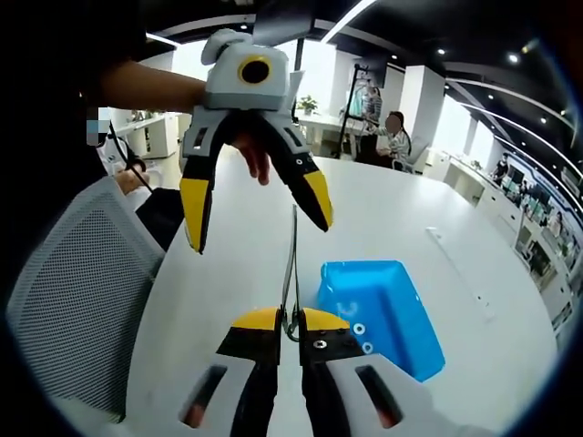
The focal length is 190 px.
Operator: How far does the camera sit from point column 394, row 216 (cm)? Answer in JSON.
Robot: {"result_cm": 44.6}
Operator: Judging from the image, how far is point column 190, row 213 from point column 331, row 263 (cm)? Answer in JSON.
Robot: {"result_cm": 16.7}
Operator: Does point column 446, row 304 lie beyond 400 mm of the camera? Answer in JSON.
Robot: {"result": false}
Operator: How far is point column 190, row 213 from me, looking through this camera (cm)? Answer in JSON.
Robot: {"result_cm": 11.3}
